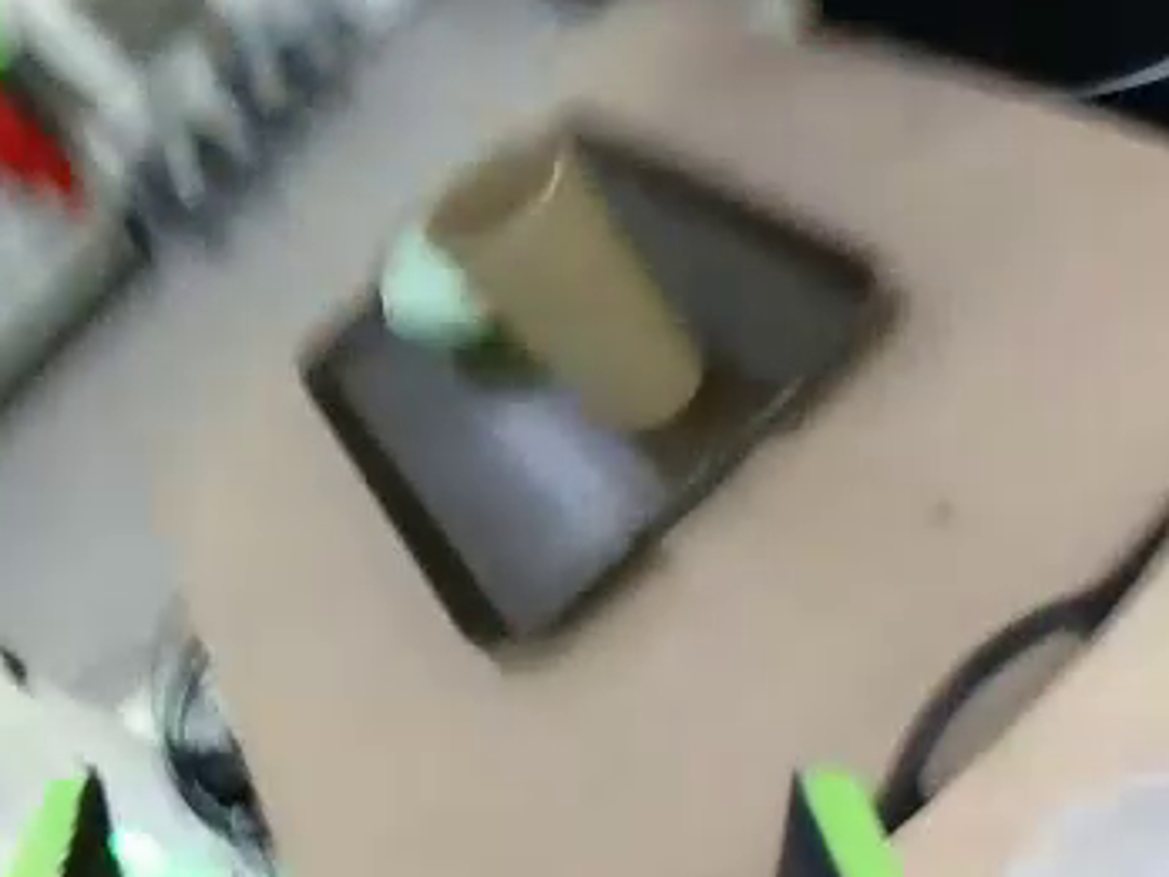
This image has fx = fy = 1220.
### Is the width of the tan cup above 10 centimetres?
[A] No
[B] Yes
A

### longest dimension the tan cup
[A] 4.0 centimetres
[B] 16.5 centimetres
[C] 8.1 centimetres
B

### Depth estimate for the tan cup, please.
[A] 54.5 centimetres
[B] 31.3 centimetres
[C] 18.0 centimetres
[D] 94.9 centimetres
A

